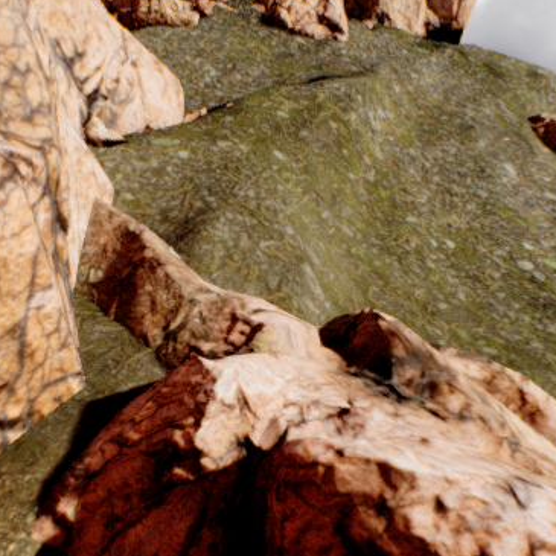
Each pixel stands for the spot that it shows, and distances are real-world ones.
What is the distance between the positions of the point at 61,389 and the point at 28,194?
7.02 metres

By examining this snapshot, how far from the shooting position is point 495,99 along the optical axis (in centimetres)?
7028

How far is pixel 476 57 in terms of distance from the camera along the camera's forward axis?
7972 centimetres

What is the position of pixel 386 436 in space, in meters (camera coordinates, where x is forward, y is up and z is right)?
(15.17, -5.04, 3.38)

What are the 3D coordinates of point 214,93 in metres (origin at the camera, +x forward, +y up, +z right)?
(54.85, 19.79, -7.13)

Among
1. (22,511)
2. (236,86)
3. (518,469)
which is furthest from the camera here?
(236,86)

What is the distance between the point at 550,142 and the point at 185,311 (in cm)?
5878

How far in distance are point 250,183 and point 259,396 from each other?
18.6 metres

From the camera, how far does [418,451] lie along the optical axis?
11.8m

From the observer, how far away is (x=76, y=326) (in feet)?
66.6

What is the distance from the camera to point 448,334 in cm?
2833

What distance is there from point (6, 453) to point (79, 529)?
401 centimetres

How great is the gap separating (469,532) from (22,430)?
13.6 meters

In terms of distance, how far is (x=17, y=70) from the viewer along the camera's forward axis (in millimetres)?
13722

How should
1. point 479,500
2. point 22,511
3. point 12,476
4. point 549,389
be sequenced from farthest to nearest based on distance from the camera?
point 549,389 → point 12,476 → point 22,511 → point 479,500

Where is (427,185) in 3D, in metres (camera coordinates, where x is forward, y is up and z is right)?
(45.23, 8.05, 13.15)

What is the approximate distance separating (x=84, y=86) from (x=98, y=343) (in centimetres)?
1655

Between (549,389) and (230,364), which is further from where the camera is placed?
(549,389)

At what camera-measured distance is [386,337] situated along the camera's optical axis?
843 inches

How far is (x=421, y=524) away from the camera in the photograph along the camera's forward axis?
389 inches

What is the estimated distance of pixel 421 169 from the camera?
4680cm

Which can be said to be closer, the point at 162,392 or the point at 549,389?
the point at 162,392

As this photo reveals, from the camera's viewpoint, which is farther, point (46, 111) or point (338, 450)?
point (46, 111)
